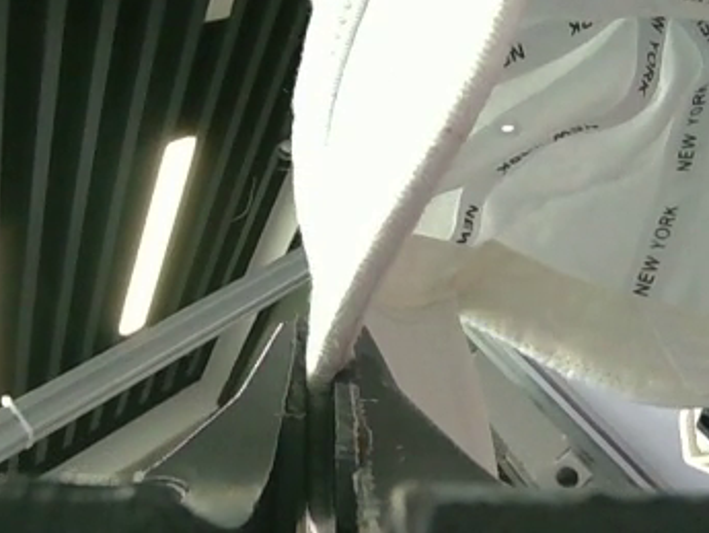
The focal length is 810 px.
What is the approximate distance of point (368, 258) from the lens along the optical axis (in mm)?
105

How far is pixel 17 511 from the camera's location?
0.109ft

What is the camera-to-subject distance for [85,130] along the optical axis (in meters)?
2.284

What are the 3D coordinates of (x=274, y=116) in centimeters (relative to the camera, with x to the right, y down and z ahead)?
(-30.3, -56.8, 300.2)

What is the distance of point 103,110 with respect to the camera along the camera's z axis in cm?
239.1

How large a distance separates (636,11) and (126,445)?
4.292 meters

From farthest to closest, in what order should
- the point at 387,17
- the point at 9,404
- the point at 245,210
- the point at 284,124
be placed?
1. the point at 245,210
2. the point at 284,124
3. the point at 9,404
4. the point at 387,17

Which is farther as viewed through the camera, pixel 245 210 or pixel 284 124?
pixel 245 210

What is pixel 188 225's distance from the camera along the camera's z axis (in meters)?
3.197

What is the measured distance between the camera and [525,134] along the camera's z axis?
0.616ft

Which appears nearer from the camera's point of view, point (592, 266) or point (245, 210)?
point (592, 266)

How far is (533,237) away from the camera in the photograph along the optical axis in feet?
0.633

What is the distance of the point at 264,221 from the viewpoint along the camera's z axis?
362.1 centimetres

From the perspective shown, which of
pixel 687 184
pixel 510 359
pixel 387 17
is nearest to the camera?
pixel 387 17

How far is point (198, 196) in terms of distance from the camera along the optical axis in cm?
308.6

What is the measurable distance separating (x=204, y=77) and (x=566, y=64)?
2489 mm

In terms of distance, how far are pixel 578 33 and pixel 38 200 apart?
239.2 centimetres

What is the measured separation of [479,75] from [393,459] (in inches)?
1.92

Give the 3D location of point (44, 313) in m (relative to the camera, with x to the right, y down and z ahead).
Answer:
(-1.131, 0.170, 2.908)

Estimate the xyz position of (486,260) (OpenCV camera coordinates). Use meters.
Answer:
(0.031, -0.002, 0.193)

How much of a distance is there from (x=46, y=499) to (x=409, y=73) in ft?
0.303

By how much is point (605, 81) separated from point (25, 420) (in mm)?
604

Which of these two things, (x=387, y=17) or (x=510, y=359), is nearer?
(x=387, y=17)
